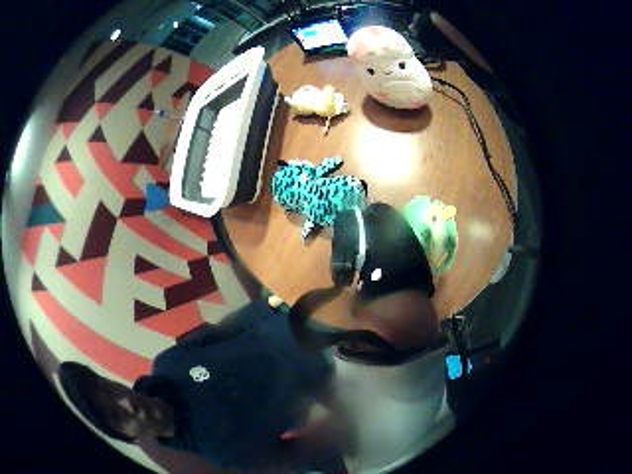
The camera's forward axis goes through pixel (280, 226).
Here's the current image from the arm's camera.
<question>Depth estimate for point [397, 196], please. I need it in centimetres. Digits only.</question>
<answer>18.0</answer>
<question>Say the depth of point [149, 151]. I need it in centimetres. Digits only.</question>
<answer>160.8</answer>
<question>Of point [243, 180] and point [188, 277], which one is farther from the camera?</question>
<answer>point [188, 277]</answer>
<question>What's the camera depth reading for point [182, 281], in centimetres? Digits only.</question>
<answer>126.4</answer>
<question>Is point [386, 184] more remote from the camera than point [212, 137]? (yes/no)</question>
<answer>no</answer>
